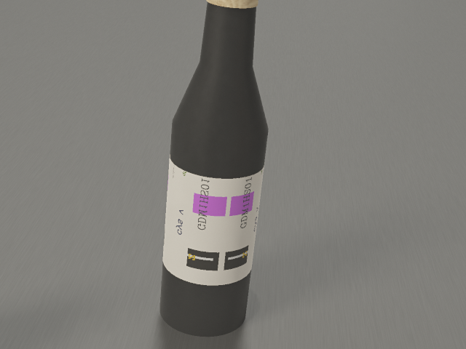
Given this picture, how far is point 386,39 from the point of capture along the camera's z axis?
1341mm

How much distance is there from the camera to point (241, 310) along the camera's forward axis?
506 millimetres

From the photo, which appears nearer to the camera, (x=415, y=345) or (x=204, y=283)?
(x=204, y=283)

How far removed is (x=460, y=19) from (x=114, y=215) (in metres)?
1.158

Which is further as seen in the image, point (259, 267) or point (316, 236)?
point (316, 236)

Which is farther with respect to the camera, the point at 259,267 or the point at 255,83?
the point at 259,267

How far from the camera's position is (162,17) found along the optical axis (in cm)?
133.5

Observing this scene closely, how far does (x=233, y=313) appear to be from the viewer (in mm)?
499

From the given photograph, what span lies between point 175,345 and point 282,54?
763 millimetres

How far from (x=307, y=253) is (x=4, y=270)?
0.235 m

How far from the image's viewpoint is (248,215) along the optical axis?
0.473 metres

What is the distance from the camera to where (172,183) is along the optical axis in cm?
46.9

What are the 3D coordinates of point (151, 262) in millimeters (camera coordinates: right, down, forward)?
(-62, 67, 577)

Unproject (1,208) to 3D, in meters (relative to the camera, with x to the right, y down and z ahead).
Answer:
(-0.194, 0.028, 0.633)

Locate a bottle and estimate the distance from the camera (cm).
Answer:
[215, 179], 45.1 cm

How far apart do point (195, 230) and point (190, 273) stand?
0.103 ft

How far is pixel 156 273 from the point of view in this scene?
0.563 m

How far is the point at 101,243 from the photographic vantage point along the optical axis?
59.6 cm
